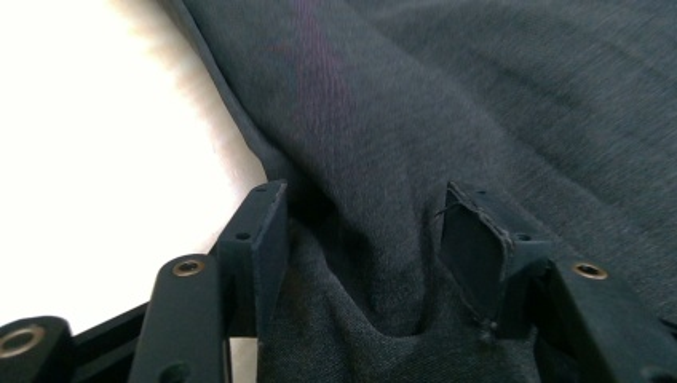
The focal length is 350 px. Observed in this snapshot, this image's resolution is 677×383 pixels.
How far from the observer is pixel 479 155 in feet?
0.420

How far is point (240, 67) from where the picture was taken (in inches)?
4.57

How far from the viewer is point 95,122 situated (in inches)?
5.14

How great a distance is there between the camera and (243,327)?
0.242 ft

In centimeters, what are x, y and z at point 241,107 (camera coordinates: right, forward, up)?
(-3.4, 12.1, 2.9)

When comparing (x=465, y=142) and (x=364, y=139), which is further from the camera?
(x=465, y=142)

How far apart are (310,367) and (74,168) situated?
0.108 metres

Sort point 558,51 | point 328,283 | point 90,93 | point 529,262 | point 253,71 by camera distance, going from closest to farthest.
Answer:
point 529,262, point 328,283, point 253,71, point 90,93, point 558,51

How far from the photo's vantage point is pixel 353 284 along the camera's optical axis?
97mm

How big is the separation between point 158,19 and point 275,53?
8.3 centimetres

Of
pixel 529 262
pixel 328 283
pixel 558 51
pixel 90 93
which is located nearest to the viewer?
pixel 529 262

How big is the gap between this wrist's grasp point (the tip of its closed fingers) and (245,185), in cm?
4.3

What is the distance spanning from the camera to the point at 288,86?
108 millimetres

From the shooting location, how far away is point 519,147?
13.9cm

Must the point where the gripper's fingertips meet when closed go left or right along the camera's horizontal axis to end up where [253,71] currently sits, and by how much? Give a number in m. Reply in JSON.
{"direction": "left", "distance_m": 0.038}

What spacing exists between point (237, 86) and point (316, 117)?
3.5 cm

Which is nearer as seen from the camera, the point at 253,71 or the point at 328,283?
the point at 328,283

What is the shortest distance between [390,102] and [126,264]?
10.3 centimetres

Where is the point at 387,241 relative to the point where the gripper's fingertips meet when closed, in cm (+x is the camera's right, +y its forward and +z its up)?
(0.4, -1.6, -0.7)

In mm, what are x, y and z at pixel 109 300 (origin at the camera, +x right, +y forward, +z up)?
(-70, 106, -34)

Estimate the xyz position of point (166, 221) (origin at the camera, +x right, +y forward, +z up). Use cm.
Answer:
(-5.9, 11.8, -1.0)

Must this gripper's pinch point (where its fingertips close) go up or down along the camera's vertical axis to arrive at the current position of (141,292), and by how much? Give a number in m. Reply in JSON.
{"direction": "down", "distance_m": 0.024}

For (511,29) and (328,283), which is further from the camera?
(511,29)

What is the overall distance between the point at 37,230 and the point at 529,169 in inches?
6.84

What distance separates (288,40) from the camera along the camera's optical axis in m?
0.114

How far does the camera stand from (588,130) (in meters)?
0.136

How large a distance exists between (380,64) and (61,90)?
12.5 centimetres
